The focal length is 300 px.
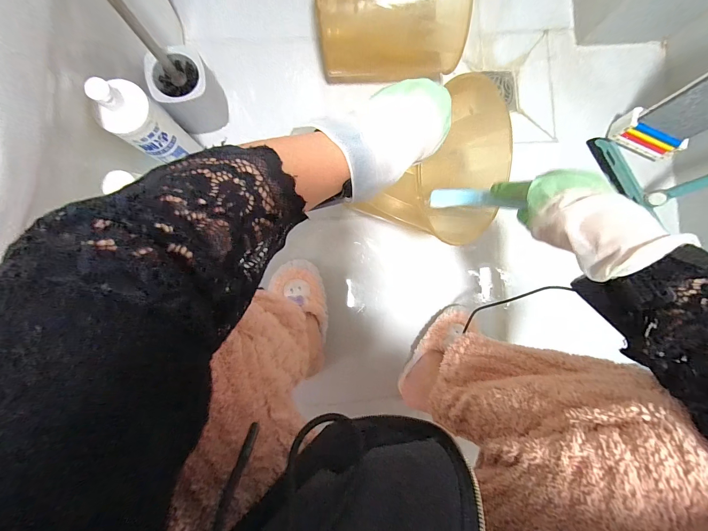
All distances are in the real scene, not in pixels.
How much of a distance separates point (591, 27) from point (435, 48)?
41.7 cm

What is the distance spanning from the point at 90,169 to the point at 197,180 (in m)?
0.37

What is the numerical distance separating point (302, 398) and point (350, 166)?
0.50 meters

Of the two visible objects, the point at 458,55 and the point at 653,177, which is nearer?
the point at 458,55

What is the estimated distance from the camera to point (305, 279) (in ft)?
2.02

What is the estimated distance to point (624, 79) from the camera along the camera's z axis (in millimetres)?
702

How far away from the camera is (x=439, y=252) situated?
2.208ft

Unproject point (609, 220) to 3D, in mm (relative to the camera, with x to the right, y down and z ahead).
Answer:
(236, -41, 279)

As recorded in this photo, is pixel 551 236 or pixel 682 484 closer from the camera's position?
pixel 682 484

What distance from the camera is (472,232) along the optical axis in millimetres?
545

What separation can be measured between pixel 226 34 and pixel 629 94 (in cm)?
91.1

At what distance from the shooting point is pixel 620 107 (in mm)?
709

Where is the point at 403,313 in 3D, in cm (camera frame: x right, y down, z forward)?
(11.2, 10.8, 68.3)

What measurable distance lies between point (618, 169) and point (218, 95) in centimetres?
88.3

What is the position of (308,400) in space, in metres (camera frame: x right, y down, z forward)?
(-0.091, 0.267, 0.599)

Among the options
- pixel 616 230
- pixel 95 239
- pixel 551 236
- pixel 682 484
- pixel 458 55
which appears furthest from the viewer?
pixel 458 55

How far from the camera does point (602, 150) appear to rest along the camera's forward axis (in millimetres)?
681

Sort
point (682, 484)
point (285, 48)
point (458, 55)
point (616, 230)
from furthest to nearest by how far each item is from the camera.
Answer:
1. point (285, 48)
2. point (458, 55)
3. point (616, 230)
4. point (682, 484)

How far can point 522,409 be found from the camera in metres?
0.33

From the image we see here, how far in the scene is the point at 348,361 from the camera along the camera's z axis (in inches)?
25.74

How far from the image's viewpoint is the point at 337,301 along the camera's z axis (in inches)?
26.47

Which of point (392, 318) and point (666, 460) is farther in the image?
point (392, 318)

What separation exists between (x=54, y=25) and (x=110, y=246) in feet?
1.23
